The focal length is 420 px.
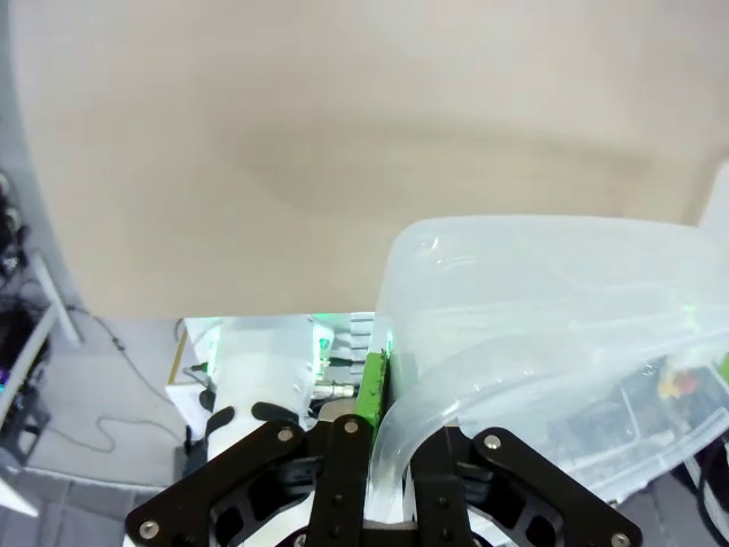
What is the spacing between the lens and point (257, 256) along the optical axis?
0.351 meters

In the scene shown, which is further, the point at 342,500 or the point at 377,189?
the point at 377,189

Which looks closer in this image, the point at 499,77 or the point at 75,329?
the point at 499,77

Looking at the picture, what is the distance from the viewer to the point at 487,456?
9.9 centimetres

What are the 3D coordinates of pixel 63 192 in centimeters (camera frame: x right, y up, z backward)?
(-26.2, 7.2, -29.1)

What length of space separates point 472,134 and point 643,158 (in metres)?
0.179

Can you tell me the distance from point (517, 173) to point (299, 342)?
33.5cm

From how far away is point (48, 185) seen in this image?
0.284m

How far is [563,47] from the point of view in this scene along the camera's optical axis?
258mm

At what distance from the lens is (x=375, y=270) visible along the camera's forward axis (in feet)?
1.217

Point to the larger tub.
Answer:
(549,344)

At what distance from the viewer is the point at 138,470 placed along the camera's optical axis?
7.376 feet

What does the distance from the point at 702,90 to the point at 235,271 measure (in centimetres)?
47.7

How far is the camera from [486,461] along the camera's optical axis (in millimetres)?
98

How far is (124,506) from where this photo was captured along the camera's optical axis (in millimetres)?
2391

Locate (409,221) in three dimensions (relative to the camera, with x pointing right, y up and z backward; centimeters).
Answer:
(3.8, 4.3, -34.3)

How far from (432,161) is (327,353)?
0.354 metres

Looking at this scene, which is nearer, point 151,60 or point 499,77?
point 151,60
